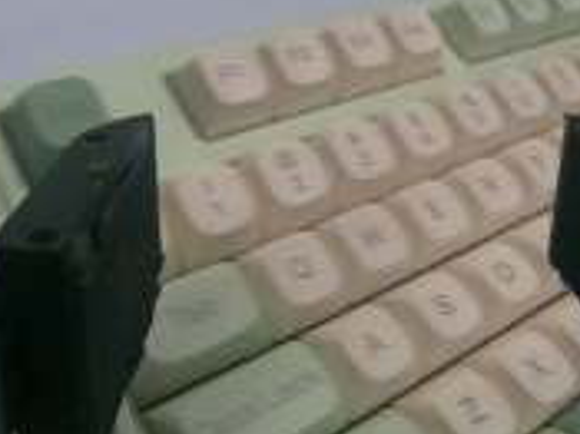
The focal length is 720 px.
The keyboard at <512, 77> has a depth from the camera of 18.8 centimeters.
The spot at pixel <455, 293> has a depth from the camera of 14.7 centimeters.
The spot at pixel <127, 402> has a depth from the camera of 12.0 centimeters.
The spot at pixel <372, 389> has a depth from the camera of 13.0 centimeters.
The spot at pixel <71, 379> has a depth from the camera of 7.2 centimeters.
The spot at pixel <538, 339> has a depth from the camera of 14.7 centimeters.
